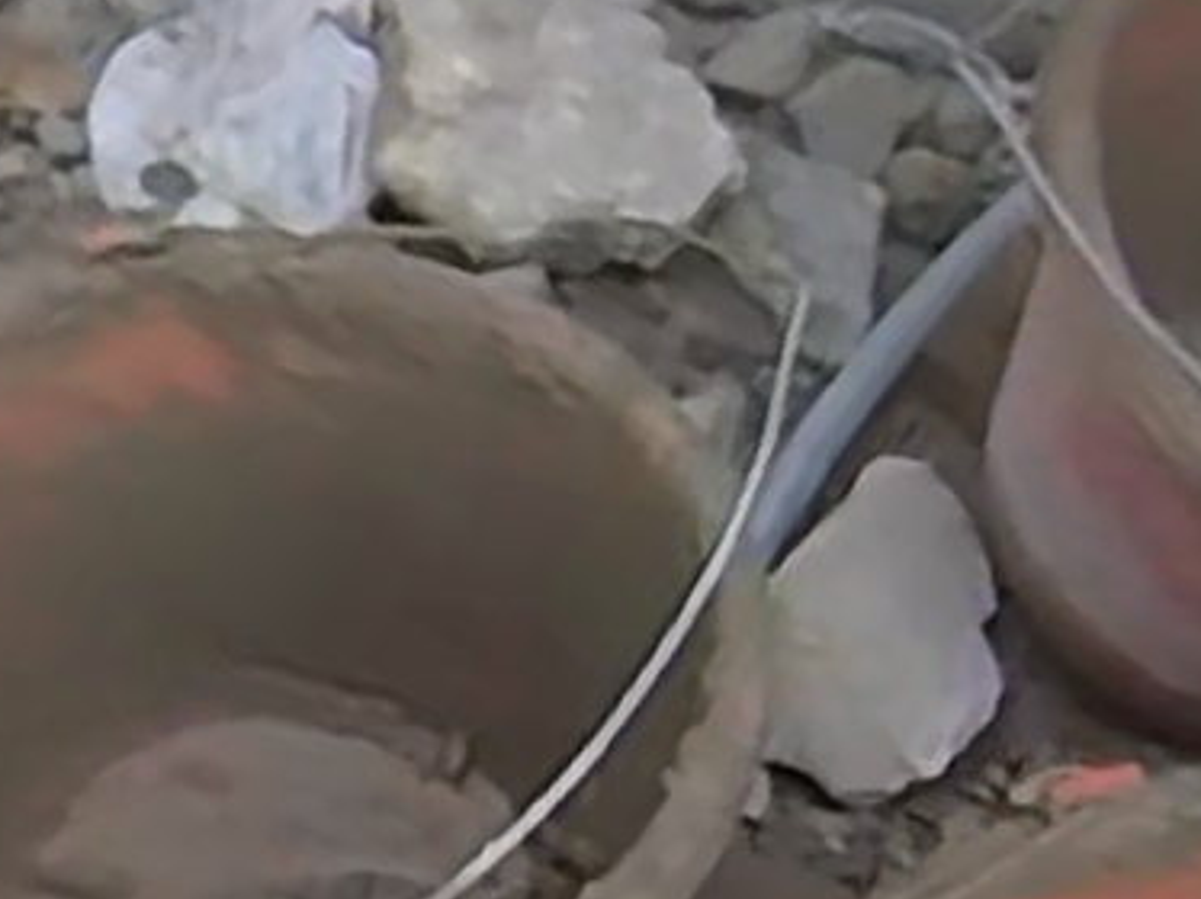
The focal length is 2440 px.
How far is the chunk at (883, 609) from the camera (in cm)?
74.3
